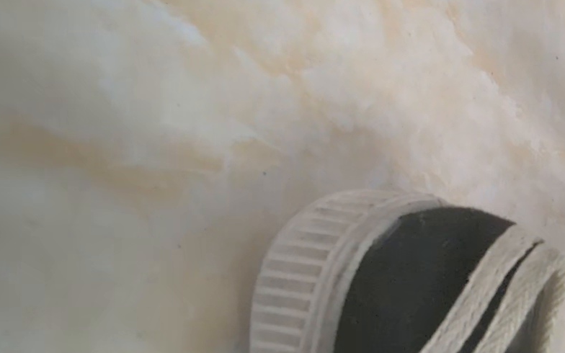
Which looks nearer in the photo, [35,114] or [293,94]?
[35,114]

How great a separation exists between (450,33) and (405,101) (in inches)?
1.83

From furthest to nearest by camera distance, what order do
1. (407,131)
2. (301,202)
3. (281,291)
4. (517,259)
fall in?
(407,131), (301,202), (281,291), (517,259)

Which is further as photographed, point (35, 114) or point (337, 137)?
point (337, 137)

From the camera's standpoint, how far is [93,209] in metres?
0.141

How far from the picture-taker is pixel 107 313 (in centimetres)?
13.8

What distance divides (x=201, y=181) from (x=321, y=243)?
4.0 centimetres

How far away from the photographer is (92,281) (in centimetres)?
13.8

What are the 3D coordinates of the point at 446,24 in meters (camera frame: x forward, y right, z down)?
(0.219, 0.074, -0.065)

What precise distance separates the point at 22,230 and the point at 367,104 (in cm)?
11.0

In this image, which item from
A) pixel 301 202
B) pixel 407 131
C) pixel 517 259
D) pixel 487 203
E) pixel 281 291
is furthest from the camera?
pixel 487 203

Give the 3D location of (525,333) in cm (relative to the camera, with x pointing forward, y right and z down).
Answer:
(11.2, 6.2, 3.8)

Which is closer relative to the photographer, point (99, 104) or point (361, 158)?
point (99, 104)

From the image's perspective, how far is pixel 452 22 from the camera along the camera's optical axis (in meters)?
0.222

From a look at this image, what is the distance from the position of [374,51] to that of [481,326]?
4.62 inches

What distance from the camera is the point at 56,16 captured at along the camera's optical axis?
144 mm

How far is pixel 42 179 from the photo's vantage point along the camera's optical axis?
137 millimetres

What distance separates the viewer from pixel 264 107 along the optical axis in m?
0.168

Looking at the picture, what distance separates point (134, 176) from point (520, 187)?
184 mm

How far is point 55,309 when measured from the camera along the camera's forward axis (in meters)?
0.134

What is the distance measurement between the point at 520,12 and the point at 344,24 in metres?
0.128

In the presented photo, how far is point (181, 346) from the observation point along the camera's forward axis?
0.476 ft

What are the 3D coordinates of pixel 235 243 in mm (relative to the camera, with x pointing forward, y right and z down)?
(156, -12, 19)
